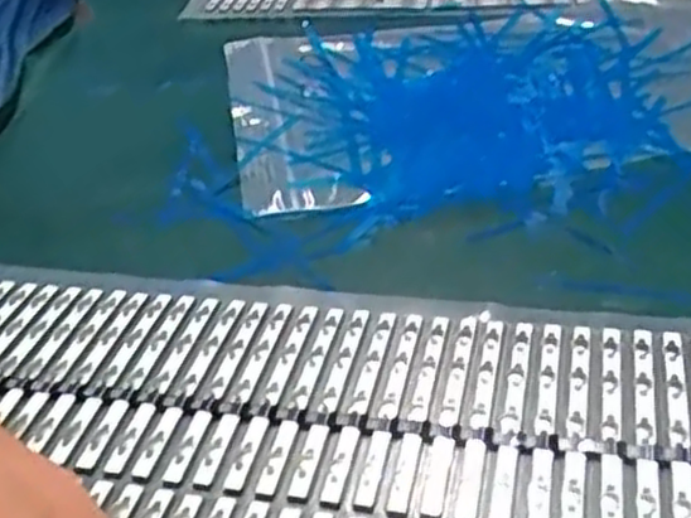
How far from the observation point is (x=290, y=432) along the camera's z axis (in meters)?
0.20

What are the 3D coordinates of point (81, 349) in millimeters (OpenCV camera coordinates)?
(-64, 22, 226)

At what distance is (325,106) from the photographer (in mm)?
331

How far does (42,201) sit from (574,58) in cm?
19.5

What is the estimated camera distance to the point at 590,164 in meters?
0.28

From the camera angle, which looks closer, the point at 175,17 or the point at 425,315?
the point at 425,315

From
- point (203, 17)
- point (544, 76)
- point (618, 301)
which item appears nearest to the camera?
point (618, 301)

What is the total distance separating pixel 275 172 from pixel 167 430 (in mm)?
108

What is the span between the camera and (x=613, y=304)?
0.22 metres

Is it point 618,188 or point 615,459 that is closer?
point 615,459

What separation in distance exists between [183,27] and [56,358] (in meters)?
0.25

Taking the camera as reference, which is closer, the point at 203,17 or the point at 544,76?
the point at 544,76

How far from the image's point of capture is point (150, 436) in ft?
0.66

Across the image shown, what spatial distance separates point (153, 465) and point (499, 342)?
0.268 feet

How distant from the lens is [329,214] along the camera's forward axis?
0.27 meters

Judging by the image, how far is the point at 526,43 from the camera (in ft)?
1.21

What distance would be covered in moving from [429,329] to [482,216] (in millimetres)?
59

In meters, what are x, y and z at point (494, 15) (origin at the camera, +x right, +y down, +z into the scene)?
(0.064, -0.104, 0.395)

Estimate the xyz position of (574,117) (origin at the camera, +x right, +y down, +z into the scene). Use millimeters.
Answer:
(78, -48, 316)

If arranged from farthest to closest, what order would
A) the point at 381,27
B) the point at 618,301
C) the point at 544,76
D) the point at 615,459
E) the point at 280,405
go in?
the point at 381,27, the point at 544,76, the point at 618,301, the point at 280,405, the point at 615,459

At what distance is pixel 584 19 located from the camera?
38.1 centimetres

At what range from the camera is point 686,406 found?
0.19 m

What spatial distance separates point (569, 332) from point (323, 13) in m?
0.24
